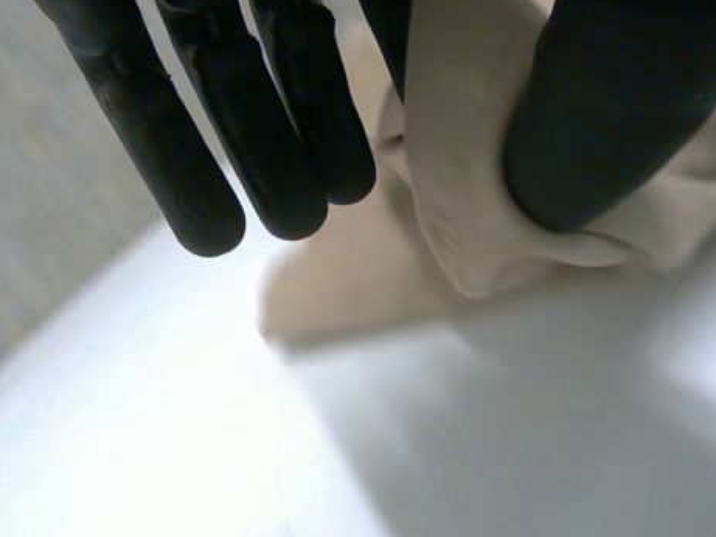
the spot at column 33, row 438 camera distance (mm):
481
the spot at column 13, row 331 camera distance (mm):
710
the spot at column 30, row 433 camera distance (mm):
495
the spot at column 31, row 89 camera distance (mm):
639
the spot at column 131, row 349 camera distance (mm):
487
the spot at column 117, row 368 camera distance (mm):
479
